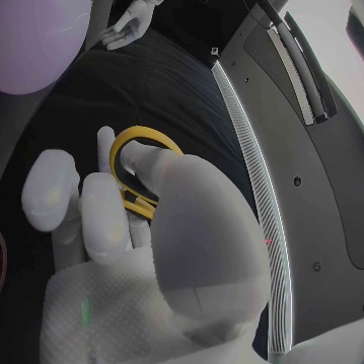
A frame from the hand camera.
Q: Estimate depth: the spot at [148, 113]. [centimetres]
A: Roughly 91.4 centimetres.
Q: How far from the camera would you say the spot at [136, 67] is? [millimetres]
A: Roughly 1037 millimetres.
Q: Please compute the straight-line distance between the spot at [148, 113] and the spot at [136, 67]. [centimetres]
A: Roughly 49.3 centimetres.
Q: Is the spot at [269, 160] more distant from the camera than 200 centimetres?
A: No.
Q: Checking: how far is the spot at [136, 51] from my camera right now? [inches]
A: Roughly 45.5 inches.
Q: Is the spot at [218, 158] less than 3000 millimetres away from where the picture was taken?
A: Yes.
